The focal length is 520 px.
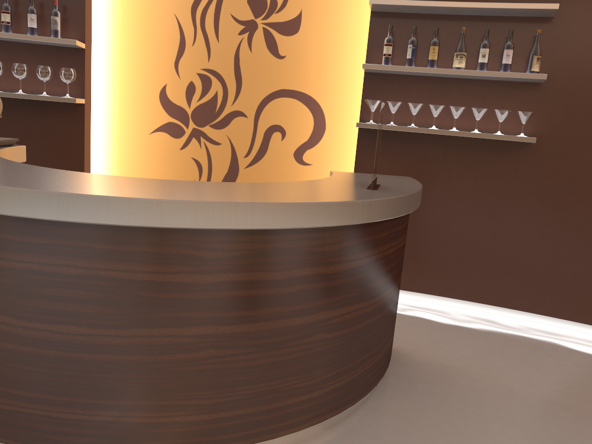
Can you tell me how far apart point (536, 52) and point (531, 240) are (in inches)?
53.1

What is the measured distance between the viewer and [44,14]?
4.02 metres

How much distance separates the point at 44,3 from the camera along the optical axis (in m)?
4.00

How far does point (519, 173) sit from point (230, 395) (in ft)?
9.31

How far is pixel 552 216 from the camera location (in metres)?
3.84

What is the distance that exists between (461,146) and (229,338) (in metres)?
2.69

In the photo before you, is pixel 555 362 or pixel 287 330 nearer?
pixel 287 330

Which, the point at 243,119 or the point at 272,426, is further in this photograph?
the point at 243,119

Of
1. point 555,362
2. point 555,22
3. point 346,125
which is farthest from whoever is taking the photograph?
point 346,125

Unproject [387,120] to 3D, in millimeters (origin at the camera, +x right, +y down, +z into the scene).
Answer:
(709, -787, 4080)

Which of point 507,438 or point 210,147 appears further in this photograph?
point 210,147

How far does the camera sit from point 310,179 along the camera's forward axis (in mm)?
4994

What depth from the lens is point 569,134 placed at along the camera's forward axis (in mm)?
3722

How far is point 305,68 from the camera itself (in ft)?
15.7

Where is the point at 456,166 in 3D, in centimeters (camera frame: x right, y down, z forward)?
(123, -43, 401)

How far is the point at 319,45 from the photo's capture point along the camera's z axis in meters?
4.76

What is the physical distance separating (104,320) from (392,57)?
2.88 metres

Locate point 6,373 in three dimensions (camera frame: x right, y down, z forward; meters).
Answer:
(-1.08, 0.56, 1.95)

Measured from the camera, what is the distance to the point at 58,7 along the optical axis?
402 cm

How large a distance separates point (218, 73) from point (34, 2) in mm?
1567

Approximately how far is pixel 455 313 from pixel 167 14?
3.63 metres

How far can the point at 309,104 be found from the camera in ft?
15.9

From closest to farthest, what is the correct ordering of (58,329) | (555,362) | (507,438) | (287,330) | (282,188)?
(58,329) < (287,330) < (282,188) < (507,438) < (555,362)
